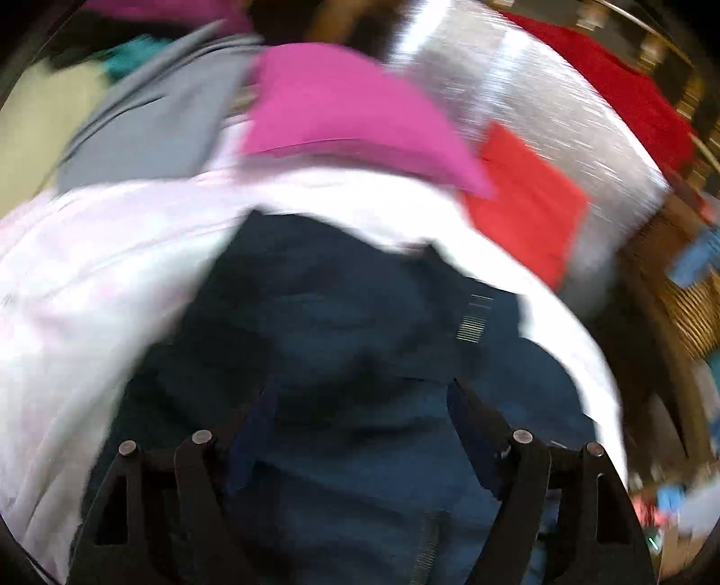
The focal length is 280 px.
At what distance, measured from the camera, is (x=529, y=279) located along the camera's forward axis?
0.564m

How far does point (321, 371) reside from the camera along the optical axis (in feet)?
0.595

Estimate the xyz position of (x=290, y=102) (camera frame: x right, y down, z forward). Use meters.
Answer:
(-0.082, -0.245, 0.253)

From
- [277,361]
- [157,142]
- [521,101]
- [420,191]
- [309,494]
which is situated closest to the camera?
[309,494]

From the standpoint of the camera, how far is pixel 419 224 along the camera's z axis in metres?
0.416

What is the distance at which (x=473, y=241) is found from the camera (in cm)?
51.4

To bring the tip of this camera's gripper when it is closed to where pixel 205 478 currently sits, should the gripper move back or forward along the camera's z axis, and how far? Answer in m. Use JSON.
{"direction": "back", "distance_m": 0.078}

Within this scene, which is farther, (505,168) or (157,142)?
(505,168)

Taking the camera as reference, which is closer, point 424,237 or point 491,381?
point 491,381

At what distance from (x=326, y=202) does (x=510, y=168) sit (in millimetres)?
564

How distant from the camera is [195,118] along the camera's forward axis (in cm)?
29.0

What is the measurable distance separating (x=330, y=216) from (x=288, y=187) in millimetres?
79

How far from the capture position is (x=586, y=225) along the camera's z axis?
0.660 m

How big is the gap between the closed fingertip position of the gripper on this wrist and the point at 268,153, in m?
0.270

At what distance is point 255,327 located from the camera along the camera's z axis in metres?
0.185

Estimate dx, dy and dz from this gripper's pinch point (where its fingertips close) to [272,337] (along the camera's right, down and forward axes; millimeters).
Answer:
(-59, -15, 52)

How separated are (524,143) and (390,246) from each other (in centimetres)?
61.8

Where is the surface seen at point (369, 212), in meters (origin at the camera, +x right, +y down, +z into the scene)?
(0.016, -0.147, 0.403)

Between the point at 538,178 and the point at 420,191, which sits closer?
the point at 420,191

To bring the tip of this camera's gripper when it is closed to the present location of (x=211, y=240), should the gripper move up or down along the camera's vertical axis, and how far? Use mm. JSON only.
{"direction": "up", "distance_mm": 109}

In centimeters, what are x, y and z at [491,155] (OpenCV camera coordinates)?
(36.5, -42.5, 61.5)

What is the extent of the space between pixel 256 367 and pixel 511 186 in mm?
744

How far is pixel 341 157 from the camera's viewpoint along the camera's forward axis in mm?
311

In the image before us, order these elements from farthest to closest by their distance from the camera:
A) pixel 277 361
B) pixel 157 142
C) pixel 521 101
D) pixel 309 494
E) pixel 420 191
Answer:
1. pixel 521 101
2. pixel 420 191
3. pixel 157 142
4. pixel 277 361
5. pixel 309 494

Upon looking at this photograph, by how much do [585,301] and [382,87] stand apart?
105.6cm

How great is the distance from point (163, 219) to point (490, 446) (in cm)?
36.5

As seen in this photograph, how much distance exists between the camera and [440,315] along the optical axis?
0.952ft
